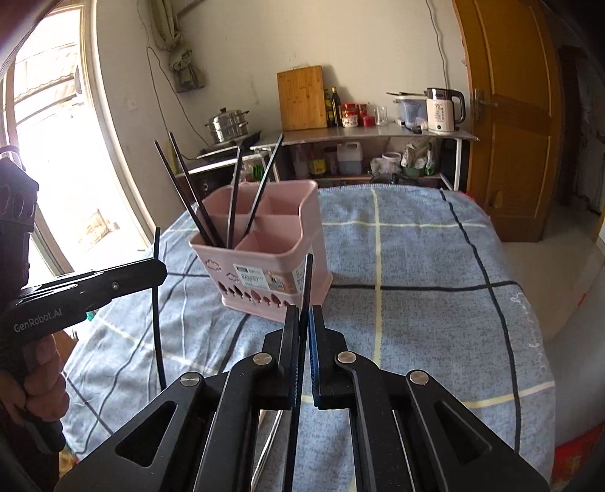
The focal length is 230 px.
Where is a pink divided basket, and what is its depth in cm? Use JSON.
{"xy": [259, 277], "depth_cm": 23.9}
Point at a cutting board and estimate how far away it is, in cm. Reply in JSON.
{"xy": [299, 86], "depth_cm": 119.8}
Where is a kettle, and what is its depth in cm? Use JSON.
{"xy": [439, 103], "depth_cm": 76.1}
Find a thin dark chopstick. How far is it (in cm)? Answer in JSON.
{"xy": [217, 241], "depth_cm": 29.3}
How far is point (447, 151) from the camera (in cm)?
111.8
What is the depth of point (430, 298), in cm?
25.1
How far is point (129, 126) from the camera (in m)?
0.936
